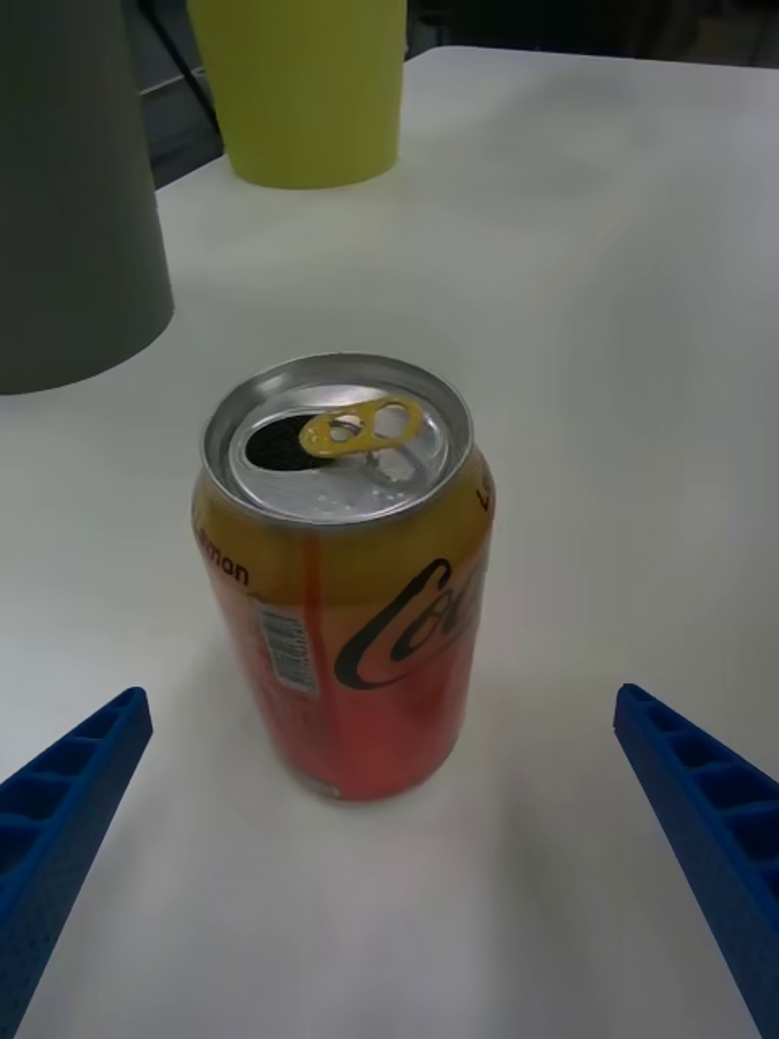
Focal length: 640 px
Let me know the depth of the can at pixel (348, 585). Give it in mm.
117 mm or so.
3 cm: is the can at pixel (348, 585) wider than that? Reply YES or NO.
YES
